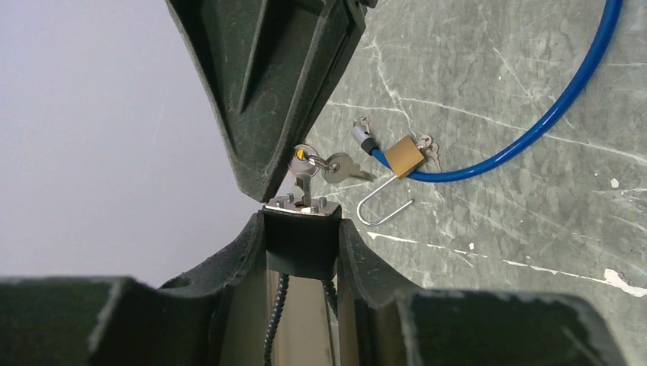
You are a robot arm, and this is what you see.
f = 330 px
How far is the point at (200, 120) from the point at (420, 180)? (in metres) The distance is about 0.435 meters.
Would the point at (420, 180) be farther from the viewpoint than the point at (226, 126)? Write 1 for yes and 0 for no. 1
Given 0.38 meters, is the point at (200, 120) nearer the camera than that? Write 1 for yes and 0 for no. 0
